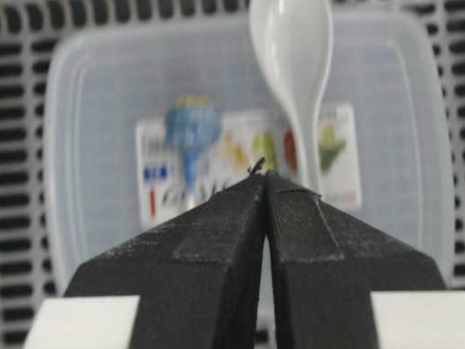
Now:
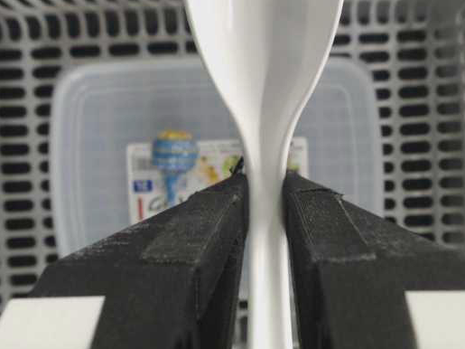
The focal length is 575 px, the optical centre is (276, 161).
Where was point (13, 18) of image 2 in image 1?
[13, 6]
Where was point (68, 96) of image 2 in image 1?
[66, 67]
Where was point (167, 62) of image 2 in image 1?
[182, 24]
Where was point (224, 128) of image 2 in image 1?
[252, 99]
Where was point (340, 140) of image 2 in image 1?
[395, 107]
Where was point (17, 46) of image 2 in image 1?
[15, 37]
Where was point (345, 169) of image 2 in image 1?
[403, 142]
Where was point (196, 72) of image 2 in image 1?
[217, 35]
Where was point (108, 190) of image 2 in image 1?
[114, 178]
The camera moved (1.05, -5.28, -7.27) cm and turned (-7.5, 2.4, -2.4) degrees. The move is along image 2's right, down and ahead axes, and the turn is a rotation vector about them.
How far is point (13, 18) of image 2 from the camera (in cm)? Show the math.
Same point in image 1: (13, 6)
Lens distortion: small
Corrected for the turn = (13, 6) rotated by (7.5, -2.4, 2.4) degrees = (-21, -95)
Parallax in y = -95 - 18 = -113 px
Pixels from centre = -95 - 161 = -256 px
Depth = (focal length * move down - pixels from centre * move ahead) / parallax = (575 * (-5.28) - (-256) * (-7.27)) / (-113) = (-3036 - 1861.12) / (-113) = -4897.12 / (-113) = 43.3 cm
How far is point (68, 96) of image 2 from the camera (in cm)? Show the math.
Same point in image 1: (66, 67)
Lens distortion: small
Corrected for the turn = (66, 67) rotated by (7.5, -2.4, 2.4) degrees = (37, -25)
Parallax in y = -25 - 96 = -121 px
Pixels from centre = -25 - 161 = -186 px
Depth = (focal length * move down - pixels from centre * move ahead) / parallax = (575 * (-5.28) - (-186) * (-7.27)) / (-121) = (-3036 - 1352.22) / (-121) = -4388.22 / (-121) = 36.3 cm
